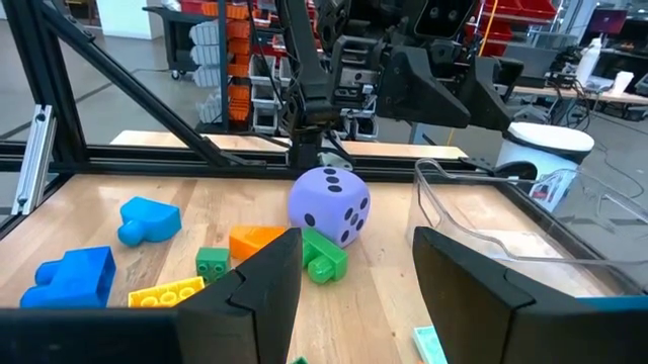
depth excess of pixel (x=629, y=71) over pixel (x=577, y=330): 2.439 meters
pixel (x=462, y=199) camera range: 0.565 meters
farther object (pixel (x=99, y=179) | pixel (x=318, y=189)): pixel (x=99, y=179)
